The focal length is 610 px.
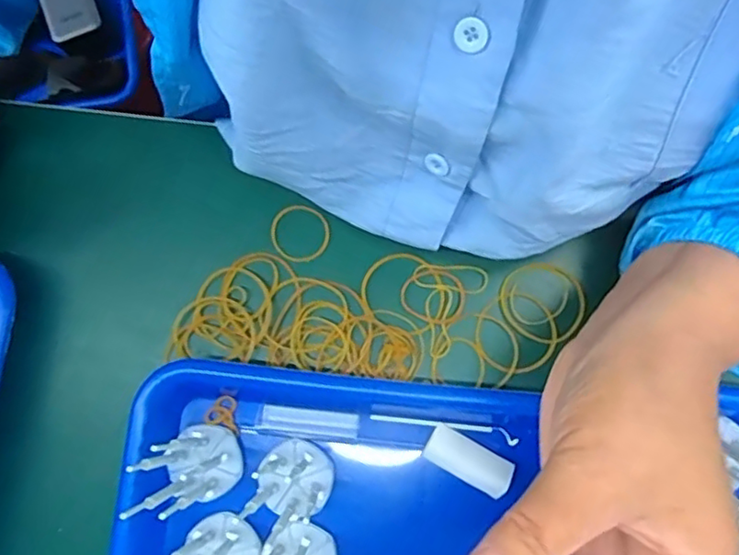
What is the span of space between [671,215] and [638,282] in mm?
44

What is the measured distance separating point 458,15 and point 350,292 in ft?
0.550

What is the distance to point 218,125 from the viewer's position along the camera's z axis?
14.27 inches

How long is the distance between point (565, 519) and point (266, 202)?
23.4 centimetres

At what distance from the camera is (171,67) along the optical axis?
0.273m

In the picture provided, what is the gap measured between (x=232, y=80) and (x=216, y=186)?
12.4cm

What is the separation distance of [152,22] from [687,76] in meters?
0.202

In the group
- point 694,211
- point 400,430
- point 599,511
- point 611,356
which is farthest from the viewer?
point 400,430

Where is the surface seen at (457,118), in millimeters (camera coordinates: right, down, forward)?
(36, -65, 249)

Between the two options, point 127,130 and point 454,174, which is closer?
point 454,174

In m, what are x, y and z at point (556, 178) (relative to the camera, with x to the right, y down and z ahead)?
(0.074, -0.039, 0.244)

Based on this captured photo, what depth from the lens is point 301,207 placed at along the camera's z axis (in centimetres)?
35.3

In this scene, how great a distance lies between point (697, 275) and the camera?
24.1 cm

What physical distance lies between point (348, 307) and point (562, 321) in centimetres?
11.9

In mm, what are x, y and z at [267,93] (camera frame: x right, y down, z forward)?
(-41, -75, 250)

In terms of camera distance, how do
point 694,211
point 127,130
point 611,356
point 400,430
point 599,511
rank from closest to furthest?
point 599,511 < point 611,356 < point 694,211 < point 400,430 < point 127,130

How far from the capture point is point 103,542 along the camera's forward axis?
353 mm

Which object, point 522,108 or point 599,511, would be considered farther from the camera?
point 522,108

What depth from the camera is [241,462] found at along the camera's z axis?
1.082 ft

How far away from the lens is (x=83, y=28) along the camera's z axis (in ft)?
2.029

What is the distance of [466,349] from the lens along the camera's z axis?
34.6 centimetres

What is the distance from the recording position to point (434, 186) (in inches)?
11.84

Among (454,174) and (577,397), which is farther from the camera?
(454,174)
